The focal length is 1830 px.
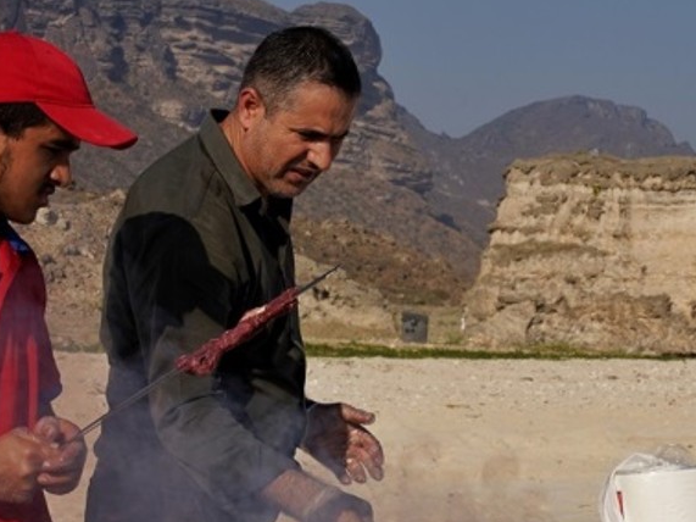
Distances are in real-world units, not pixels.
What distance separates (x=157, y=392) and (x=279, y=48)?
934 mm

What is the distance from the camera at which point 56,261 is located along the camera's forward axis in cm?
4183

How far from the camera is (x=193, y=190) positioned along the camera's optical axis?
457 cm

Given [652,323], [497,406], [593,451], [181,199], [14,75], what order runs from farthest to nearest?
[652,323] > [497,406] > [593,451] > [181,199] > [14,75]

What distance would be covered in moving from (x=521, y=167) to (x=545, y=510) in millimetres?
25119

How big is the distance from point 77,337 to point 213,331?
1105 inches

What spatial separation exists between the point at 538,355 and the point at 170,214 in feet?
91.0

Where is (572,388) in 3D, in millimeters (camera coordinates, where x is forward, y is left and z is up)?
(23061, -2832, -1612)

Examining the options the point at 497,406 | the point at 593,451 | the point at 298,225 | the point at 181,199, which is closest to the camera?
the point at 181,199

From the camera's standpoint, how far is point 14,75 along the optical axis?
12.4 ft

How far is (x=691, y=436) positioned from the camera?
695 inches

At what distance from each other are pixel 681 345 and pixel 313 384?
43.6ft

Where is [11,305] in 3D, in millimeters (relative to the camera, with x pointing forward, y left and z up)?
(3951, 709, -95)

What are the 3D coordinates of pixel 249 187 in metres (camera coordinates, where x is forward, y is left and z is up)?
(4.64, 0.25, 0.18)

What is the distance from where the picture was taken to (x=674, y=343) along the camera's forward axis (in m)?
34.6

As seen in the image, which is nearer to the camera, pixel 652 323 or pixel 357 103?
pixel 357 103

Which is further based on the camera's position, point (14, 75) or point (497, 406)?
point (497, 406)

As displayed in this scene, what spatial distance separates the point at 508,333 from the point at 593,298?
1.80 metres

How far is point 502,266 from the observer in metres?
36.8

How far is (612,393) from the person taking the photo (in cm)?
2245

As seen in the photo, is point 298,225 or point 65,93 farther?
point 298,225

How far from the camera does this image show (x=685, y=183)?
35.6 meters

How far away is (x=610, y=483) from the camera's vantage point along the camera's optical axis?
502 cm
